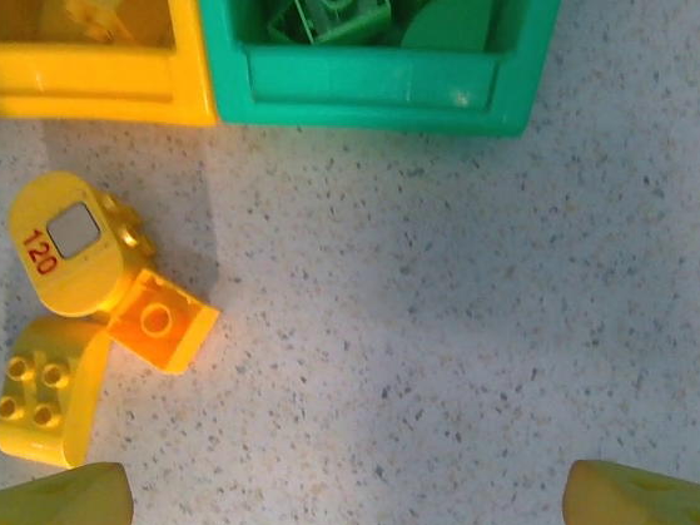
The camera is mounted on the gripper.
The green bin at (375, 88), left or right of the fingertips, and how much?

Right: 0.012 metres.

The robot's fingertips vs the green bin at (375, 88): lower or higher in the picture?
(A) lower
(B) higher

A

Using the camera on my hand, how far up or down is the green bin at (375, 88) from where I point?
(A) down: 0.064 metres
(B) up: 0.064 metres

B

